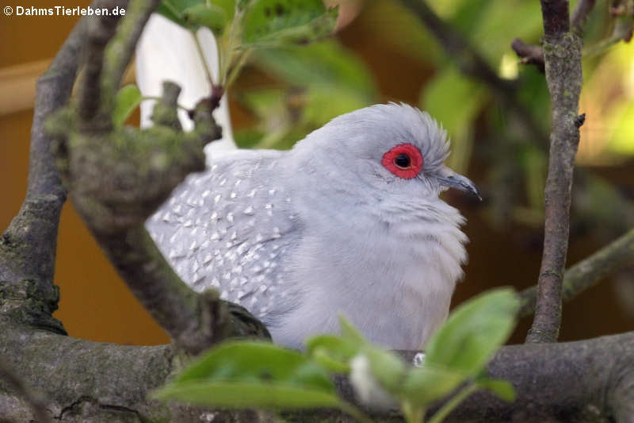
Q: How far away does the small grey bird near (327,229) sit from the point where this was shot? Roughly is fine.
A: 0.30 meters
